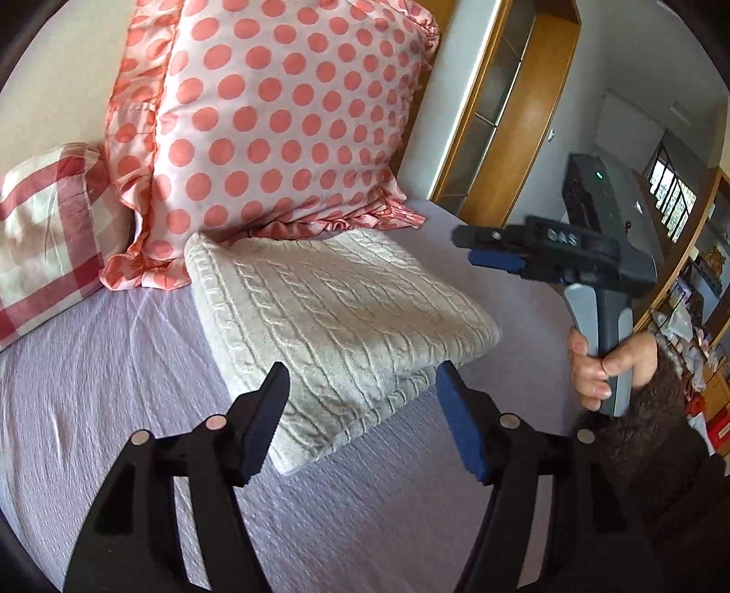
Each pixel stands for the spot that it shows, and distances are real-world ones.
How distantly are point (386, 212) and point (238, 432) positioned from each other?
1.591 feet

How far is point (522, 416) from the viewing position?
0.235 meters

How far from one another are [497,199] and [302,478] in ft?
5.624

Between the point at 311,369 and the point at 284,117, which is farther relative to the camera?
the point at 284,117

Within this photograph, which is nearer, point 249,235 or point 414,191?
point 249,235

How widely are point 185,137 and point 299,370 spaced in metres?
0.238

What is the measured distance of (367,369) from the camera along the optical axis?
0.556ft

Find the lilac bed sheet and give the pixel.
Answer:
(113,364)

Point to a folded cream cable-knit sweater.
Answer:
[338,319]

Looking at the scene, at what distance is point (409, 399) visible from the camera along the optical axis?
8.21 inches

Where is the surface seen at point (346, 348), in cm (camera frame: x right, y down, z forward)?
(-1.0, 3.0, 16.9)

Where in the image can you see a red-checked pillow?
(49, 227)

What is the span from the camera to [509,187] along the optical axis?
1.386 meters

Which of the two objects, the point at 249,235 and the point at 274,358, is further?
the point at 249,235

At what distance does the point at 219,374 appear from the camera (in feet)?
0.624

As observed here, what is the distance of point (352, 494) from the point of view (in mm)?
151

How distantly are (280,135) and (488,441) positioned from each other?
0.322m

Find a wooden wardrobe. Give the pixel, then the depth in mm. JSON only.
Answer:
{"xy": [501, 114], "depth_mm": 1275}

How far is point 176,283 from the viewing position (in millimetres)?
238

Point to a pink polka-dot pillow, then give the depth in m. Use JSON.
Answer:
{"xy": [283, 123], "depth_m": 0.256}

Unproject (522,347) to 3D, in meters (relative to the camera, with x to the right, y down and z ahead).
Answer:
(0.210, 0.063, 0.324)

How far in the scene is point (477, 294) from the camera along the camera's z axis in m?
0.389
